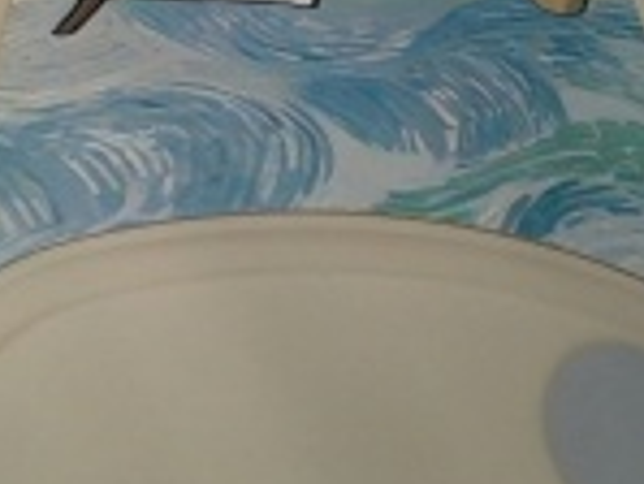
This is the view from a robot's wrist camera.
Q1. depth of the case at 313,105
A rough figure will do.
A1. 9cm

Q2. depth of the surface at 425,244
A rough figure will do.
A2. 8cm

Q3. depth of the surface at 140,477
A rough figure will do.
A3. 7cm

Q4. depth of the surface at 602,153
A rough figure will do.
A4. 9cm

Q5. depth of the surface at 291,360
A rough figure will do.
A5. 7cm

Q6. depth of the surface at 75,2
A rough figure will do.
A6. 9cm

